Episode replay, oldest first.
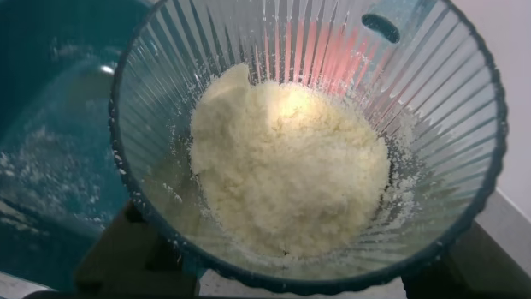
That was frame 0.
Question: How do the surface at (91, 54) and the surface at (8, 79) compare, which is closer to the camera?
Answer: the surface at (8, 79)

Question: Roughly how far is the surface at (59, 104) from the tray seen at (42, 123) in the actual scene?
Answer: around 0.021 meters

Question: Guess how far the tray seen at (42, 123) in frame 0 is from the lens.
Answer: around 0.229 meters

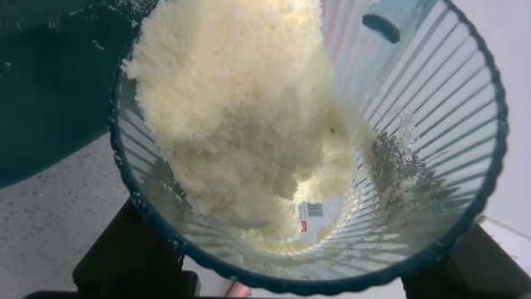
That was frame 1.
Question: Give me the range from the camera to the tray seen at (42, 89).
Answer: around 0.147 meters

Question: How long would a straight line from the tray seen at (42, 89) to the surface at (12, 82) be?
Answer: around 0.014 meters

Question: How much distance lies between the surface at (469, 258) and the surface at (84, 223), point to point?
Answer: around 0.307 meters

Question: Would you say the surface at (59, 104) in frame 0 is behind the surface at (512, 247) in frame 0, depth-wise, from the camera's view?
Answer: no

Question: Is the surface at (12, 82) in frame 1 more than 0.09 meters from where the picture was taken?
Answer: yes

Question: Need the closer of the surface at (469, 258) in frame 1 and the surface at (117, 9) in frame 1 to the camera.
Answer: the surface at (469, 258) in frame 1

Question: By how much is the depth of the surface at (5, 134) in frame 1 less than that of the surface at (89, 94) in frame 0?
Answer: 0.123 meters

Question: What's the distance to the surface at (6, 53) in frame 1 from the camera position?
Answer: around 0.150 meters

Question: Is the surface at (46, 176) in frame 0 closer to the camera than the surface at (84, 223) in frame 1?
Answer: yes

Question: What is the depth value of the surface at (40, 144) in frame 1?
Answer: around 0.132 meters

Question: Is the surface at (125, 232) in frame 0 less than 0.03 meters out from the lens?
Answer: no

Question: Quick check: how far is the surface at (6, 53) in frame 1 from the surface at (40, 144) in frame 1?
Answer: around 0.063 meters

